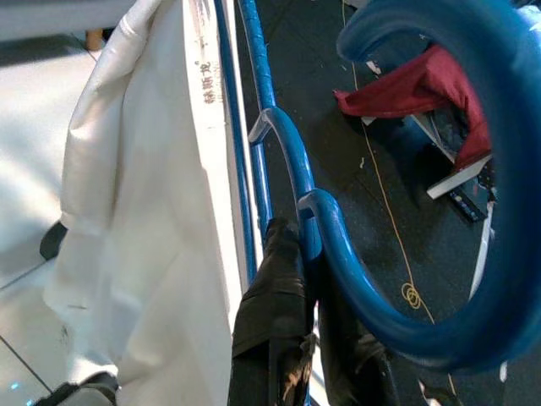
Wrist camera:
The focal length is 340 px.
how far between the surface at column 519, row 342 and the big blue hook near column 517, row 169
3.0 centimeters
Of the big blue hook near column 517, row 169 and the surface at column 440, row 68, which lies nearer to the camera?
The big blue hook near column 517, row 169
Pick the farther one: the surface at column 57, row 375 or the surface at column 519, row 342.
The surface at column 57, row 375
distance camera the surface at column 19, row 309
64.5 centimeters
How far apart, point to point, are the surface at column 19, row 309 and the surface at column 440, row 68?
134.0 centimeters
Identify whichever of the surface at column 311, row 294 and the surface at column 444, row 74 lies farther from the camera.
The surface at column 444, row 74
